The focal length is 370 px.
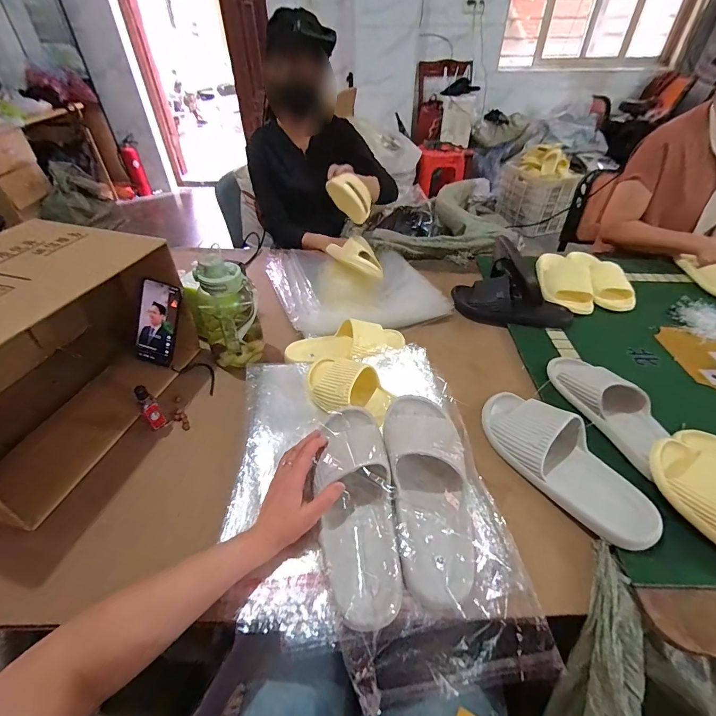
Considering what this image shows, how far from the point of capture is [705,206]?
102.5cm

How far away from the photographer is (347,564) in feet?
1.473

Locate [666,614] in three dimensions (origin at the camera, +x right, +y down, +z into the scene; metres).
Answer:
(0.362, 0.302, 0.431)

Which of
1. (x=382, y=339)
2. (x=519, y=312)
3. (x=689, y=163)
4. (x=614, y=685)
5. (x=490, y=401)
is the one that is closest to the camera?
(x=614, y=685)

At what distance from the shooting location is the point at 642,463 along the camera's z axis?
55.2cm

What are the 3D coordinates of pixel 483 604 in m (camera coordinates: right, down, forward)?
(0.150, 0.296, 0.440)

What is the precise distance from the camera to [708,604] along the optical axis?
433mm

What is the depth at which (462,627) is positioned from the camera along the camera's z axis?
41.8 cm

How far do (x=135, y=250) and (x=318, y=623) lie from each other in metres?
0.568

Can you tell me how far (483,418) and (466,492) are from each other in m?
0.185

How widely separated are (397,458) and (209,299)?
1.445 feet

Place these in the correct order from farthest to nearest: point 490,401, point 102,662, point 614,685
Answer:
point 490,401 → point 614,685 → point 102,662

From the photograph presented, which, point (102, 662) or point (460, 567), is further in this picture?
point (460, 567)

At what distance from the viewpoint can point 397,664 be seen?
0.397m

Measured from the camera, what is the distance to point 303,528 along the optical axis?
0.458 meters

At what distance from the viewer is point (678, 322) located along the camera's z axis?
0.856m

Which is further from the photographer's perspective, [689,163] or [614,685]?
[689,163]

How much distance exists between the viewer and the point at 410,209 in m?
1.184

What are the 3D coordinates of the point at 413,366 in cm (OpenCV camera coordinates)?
(10.5, 1.6, 69.5)

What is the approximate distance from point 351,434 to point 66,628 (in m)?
0.358

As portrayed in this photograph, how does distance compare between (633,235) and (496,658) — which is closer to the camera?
(496,658)

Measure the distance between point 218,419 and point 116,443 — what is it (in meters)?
0.166

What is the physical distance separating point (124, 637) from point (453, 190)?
1424 mm
